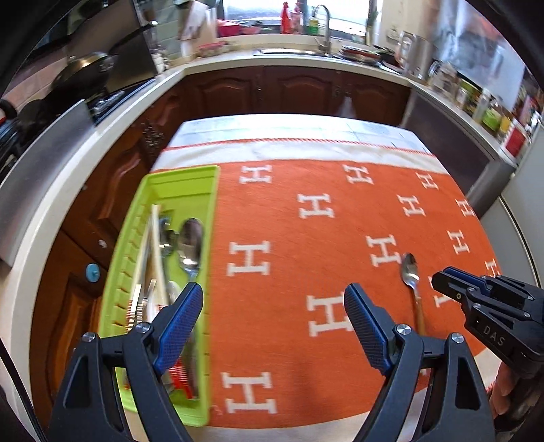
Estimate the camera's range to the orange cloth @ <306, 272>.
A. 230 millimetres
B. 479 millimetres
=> A
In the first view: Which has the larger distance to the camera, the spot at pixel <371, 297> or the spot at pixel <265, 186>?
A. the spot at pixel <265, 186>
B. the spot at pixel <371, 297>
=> A
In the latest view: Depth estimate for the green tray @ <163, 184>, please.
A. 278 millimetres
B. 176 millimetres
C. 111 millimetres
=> A
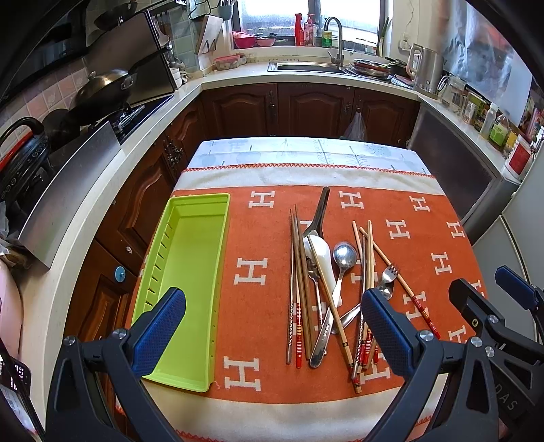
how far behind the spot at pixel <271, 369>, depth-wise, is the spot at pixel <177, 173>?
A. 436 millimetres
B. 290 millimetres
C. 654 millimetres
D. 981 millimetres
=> A
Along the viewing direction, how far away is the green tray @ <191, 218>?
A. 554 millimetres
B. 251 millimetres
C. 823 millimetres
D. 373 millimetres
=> D
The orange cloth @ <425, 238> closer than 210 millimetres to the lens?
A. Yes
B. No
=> B
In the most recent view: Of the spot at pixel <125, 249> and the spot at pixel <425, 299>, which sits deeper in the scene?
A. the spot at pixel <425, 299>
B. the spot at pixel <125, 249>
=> B
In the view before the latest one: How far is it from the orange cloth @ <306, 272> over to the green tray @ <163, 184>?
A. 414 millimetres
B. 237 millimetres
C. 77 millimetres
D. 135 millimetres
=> B
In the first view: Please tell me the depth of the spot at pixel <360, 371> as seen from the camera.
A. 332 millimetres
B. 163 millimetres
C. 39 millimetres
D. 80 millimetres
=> B
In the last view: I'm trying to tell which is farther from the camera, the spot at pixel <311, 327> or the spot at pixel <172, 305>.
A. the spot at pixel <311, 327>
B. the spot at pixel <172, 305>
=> A
